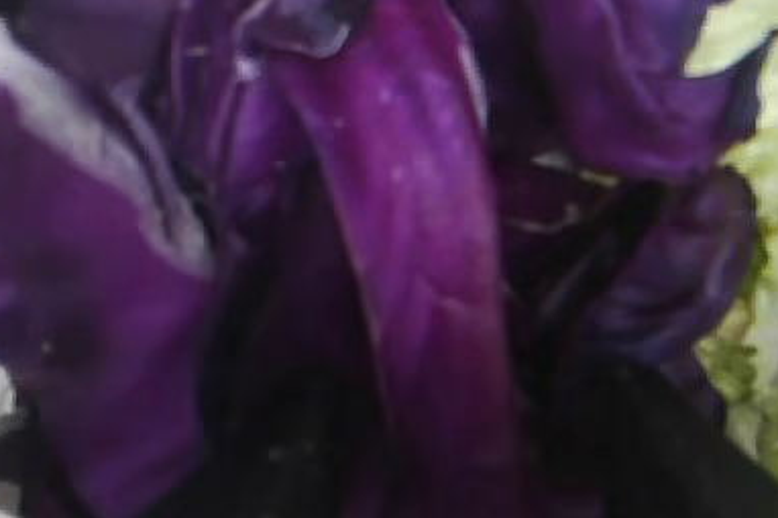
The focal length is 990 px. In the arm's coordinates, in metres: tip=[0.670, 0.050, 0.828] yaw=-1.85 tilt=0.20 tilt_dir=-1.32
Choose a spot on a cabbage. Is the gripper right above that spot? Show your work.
Cabbage: at (426, 282)
Going straight down, the gripper lands at: (474, 443)
Offset right in the image ≈ -0.007 m
Offset up in the image ≈ 0.023 m
Image right, in the arm's axes = (cos(yaw), sin(yaw)) = (cos(-1.85), sin(-1.85)) = (-0.276, -0.961)
Image up, in the arm's axes = (-sin(yaw), cos(yaw)) = (0.961, -0.276)
Move = offset right × image right + offset up × image up = -0.007 × (-0.276, -0.961) + 0.023 × (0.961, -0.276) = (0.024, 0.000) m
New position = tip + move = (0.670, 0.050) + (0.024, 0.000) = (0.694, 0.050) m
Distance to move = √(0.024² + 0.000²) = 0.024 m
Lined up (within 0.02 m)? 0.024 ≥ 0.02, so no
